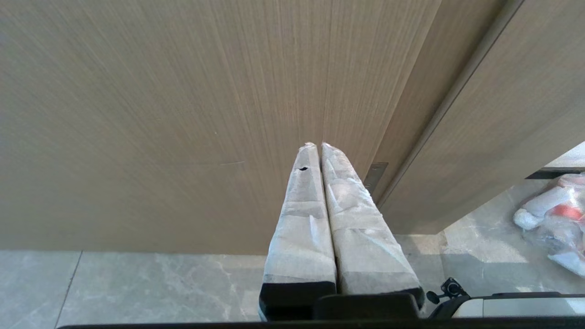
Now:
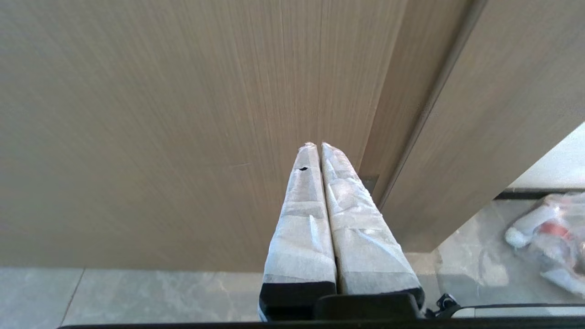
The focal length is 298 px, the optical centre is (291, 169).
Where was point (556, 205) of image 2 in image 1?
[571, 187]
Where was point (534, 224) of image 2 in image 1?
[546, 206]
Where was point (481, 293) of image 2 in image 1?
[485, 274]
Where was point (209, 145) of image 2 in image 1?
[196, 143]
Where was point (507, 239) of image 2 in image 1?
[516, 221]
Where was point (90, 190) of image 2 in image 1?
[70, 185]
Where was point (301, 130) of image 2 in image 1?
[304, 127]
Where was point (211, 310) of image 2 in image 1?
[212, 292]
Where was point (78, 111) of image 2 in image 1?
[34, 108]
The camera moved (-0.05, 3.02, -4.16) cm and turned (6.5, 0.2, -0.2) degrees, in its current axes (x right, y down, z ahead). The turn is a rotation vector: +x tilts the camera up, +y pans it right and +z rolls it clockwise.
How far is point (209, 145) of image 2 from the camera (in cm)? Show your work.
Same point in image 1: (196, 143)
Lens distortion: small
Corrected for the turn = (196, 143) rotated by (-6.5, -0.2, 0.2) degrees = (195, 177)
Disparity in y = 177 - 145 = 32 px
Pixels from centre = 177 - 169 = 8 px
Depth = (focal length * move down - pixels from centre * move ahead) / disparity = (298 * 3.02 - 8 * (-4.16)) / 32 = (899.96 - (-33.28)) / 32 = 933.24 / 32 = 29.2 cm
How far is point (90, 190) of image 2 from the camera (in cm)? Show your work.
Same point in image 1: (70, 185)
Lens distortion: small
Corrected for the turn = (70, 185) rotated by (-6.5, -0.2, 0.2) degrees = (65, 219)
Disparity in y = 219 - 190 = 29 px
Pixels from centre = 219 - 169 = 50 px
Depth = (focal length * move down - pixels from centre * move ahead) / disparity = (298 * 3.02 - 50 * (-4.16)) / 29 = (899.96 - (-208)) / 29 = 1107.96 / 29 = 38.2 cm
